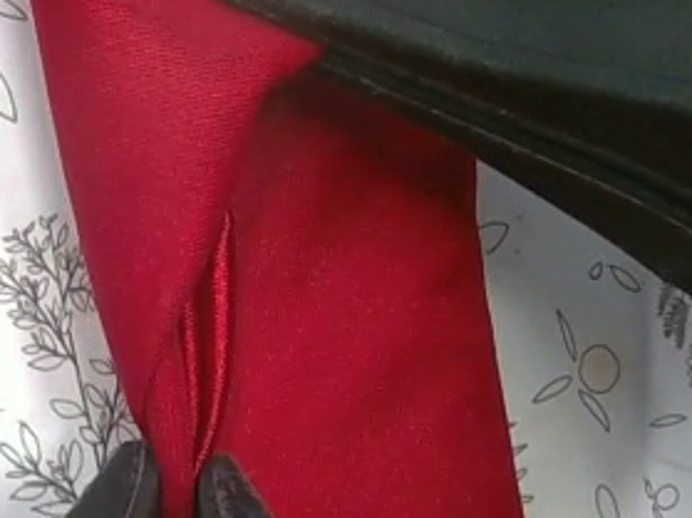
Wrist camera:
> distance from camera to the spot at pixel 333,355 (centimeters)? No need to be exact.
16 cm
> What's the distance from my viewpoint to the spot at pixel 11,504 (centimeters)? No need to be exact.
14 cm
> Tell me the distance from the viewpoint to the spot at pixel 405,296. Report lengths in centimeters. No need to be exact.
17 cm
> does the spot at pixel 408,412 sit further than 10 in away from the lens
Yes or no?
no
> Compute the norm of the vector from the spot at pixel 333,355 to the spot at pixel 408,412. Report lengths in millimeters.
16 mm
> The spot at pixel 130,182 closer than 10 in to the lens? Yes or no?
yes
